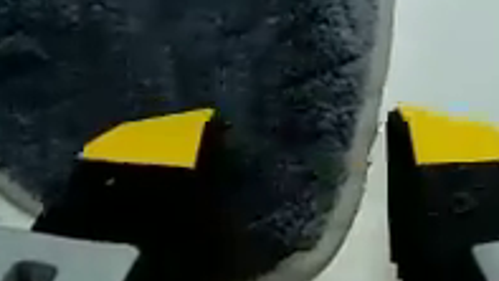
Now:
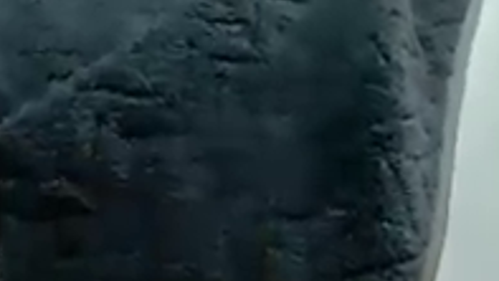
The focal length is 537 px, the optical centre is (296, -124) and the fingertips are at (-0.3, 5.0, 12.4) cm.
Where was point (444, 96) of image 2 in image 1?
out of view
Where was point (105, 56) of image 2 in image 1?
out of view
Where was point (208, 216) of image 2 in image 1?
[153, 44]
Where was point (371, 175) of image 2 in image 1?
out of view
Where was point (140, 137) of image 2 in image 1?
out of view
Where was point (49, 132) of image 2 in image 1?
out of view
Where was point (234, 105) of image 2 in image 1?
out of view
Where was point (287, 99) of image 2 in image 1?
out of view
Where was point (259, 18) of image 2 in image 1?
out of view
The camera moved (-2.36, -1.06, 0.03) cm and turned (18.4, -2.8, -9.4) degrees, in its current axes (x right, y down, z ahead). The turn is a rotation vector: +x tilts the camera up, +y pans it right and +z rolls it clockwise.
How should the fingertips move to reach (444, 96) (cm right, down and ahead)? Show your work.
Match in image 1: out of view, so can't triangulate
Depth ≈ 20.0 cm
Right of the camera ≈ 6.0 cm
Down from the camera ≈ 9.0 cm
From the fingertips = (right, down, depth) − fingertips = (6.0, 9.0, 20.0) − (-0.3, 5.0, 12.4) = (6.3, 4.0, 7.6) cm
Would closing now pinch that exact spot? no
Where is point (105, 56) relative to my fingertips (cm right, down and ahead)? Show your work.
Match in image 1: out of view, so can't triangulate
Depth ≈ 20.0 cm
Right of the camera ≈ -7.8 cm
Down from the camera ≈ 7.3 cm
From the fingertips = (right, down, depth) − fingertips = (-7.8, 7.3, 20.0) − (-0.3, 5.0, 12.4) = (-7.5, 2.3, 7.6) cm
Would closing now pinch that exact spot? no
